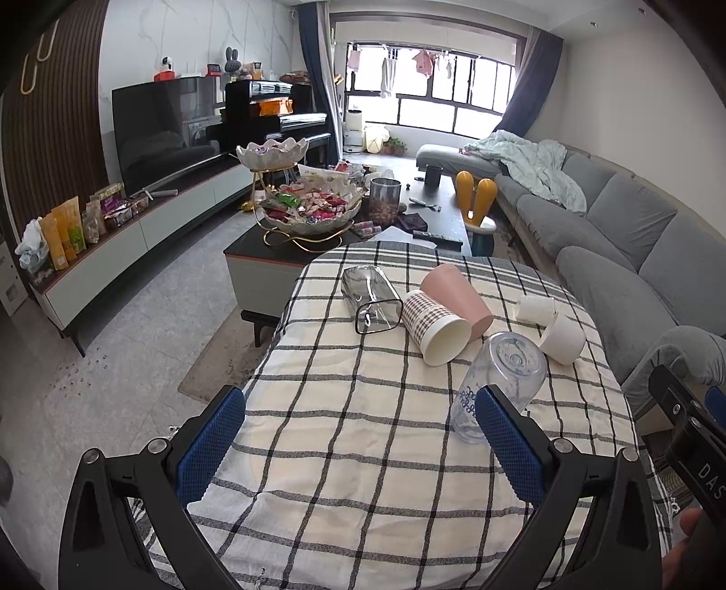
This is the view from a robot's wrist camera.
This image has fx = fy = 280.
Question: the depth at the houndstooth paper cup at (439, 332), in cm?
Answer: That's 31.3cm.

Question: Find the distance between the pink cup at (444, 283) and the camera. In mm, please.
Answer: I'd estimate 382mm.

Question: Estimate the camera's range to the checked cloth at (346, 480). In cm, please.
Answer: Roughly 23.3cm from the viewpoint.

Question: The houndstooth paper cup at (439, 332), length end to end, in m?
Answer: My estimate is 0.093m.

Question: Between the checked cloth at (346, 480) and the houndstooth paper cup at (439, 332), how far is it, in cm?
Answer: About 19.1cm apart.

